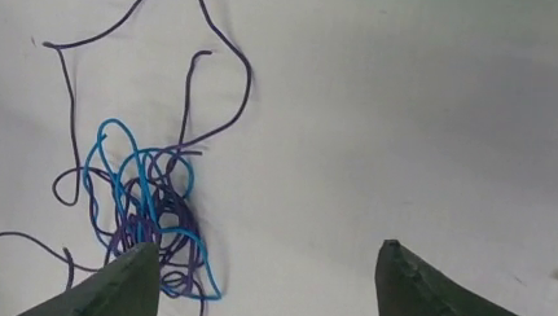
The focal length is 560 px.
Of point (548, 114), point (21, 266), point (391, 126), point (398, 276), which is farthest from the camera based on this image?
point (21, 266)

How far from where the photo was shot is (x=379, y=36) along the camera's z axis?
21.1 centimetres

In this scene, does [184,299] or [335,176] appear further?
[184,299]

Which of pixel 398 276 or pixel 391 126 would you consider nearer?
pixel 398 276

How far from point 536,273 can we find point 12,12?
316 millimetres

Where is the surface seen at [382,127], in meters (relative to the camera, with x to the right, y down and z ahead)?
(0.039, -0.012, 0.217)

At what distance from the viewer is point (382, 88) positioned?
8.43 inches

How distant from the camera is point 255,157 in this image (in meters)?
0.25

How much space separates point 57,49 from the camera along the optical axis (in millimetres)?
317

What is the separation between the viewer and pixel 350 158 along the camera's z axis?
0.743ft

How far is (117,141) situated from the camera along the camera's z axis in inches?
11.90

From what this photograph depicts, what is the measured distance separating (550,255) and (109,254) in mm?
237

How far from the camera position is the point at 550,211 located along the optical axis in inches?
7.42

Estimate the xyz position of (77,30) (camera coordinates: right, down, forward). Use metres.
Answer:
(-0.112, -0.070, 0.305)

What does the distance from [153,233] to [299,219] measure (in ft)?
0.29

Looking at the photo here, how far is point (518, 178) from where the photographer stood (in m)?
0.19

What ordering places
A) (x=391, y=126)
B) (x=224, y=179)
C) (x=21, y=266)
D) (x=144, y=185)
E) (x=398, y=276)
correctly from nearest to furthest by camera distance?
(x=398, y=276)
(x=391, y=126)
(x=224, y=179)
(x=144, y=185)
(x=21, y=266)

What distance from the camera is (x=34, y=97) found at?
338mm

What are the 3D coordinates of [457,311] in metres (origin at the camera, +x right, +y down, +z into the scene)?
(0.030, 0.026, 0.093)

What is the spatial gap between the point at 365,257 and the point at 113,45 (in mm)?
169

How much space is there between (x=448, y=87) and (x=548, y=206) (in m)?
0.05

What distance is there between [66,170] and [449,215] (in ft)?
0.75
